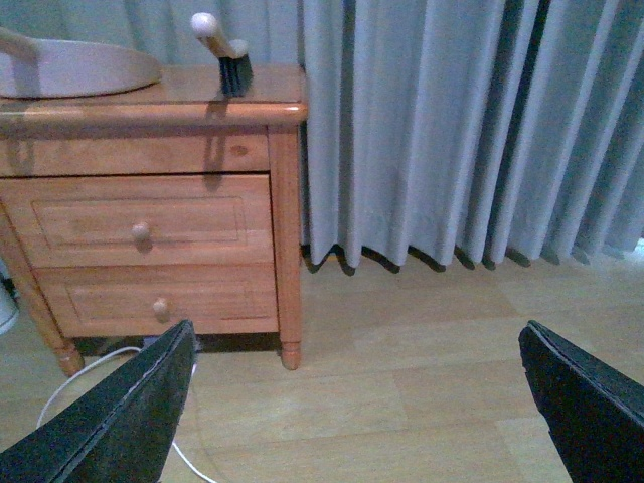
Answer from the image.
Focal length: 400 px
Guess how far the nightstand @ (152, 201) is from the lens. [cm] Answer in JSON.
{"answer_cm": 56.9}

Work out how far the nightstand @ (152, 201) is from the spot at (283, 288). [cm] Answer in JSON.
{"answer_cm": 23.8}

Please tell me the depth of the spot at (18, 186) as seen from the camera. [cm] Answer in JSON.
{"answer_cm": 54.8}

